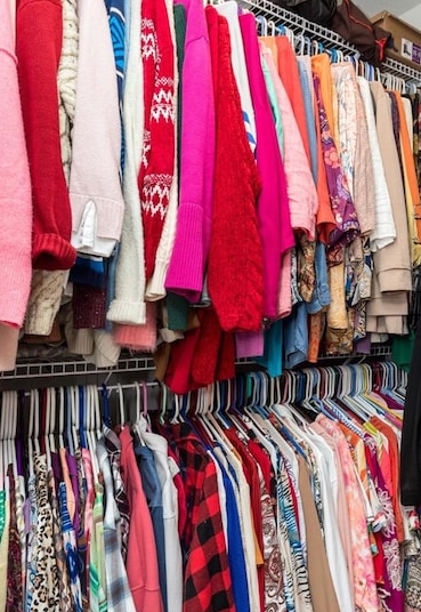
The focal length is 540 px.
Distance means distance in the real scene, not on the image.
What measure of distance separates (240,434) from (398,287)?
65 centimetres

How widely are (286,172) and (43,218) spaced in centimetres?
67

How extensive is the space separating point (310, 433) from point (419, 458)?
36 centimetres

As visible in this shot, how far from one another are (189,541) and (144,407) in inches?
16.1

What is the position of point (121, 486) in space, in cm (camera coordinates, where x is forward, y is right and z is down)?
(128, -21, 44)

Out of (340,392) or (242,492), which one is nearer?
(242,492)

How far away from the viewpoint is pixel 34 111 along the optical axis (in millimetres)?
1033

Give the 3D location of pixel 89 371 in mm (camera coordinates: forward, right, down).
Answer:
(1599, -352, 198)

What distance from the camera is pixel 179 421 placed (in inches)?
62.5

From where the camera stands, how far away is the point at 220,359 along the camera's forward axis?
145 cm

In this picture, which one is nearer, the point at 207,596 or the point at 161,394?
the point at 207,596

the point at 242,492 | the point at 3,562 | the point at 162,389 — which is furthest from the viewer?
the point at 162,389

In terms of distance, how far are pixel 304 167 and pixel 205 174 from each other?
31 cm

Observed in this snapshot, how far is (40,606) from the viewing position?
1.11 meters

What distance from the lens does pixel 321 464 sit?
1488 mm

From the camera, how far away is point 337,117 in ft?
5.38

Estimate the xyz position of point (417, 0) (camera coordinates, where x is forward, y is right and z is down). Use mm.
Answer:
(2354, 886, -1290)

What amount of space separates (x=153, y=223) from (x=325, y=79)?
0.82 metres

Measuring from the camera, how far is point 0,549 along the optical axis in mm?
1120

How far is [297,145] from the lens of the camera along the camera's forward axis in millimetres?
1427

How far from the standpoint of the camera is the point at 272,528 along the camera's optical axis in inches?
53.9

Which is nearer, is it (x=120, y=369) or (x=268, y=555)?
(x=268, y=555)

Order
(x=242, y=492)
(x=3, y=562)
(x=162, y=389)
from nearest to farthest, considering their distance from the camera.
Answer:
(x=3, y=562)
(x=242, y=492)
(x=162, y=389)
